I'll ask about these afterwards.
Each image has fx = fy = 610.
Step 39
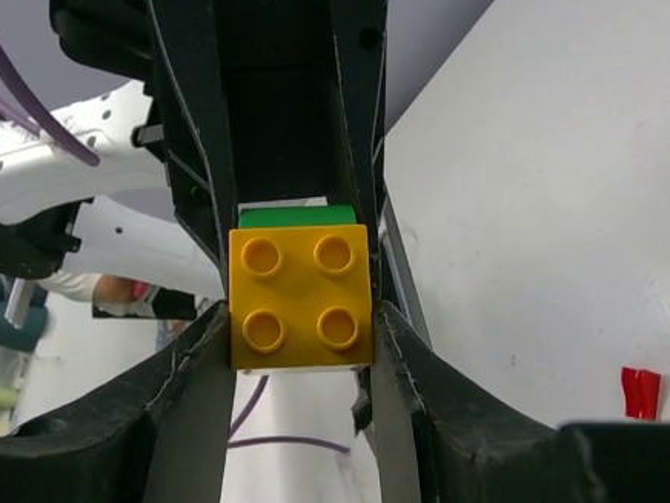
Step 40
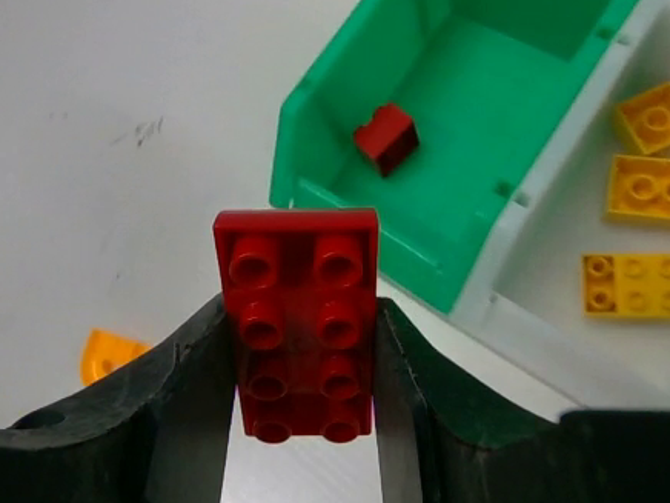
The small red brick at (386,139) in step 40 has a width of 0.034 meters.
